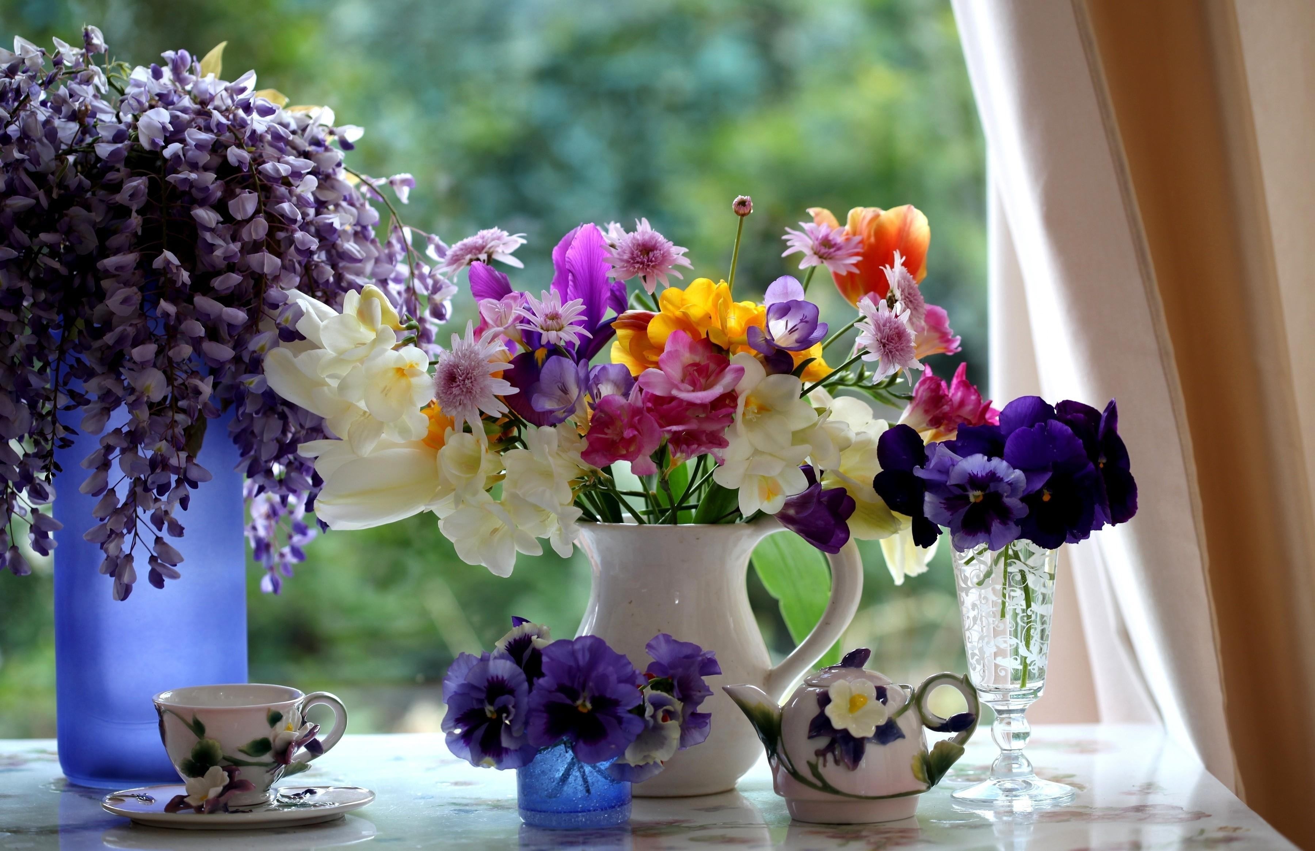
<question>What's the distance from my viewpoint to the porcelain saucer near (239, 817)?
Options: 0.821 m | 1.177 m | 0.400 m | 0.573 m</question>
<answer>0.821 m</answer>
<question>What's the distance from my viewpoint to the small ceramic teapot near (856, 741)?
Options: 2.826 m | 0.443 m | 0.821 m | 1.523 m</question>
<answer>0.821 m</answer>
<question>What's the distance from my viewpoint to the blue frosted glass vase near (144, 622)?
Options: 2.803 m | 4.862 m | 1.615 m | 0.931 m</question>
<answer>0.931 m</answer>
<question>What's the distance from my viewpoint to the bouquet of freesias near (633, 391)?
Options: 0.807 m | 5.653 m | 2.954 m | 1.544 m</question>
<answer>0.807 m</answer>
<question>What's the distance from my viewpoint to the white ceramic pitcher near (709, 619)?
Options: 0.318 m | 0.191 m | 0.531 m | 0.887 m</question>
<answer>0.887 m</answer>
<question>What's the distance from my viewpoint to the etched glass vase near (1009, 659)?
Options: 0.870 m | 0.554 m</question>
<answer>0.870 m</answer>
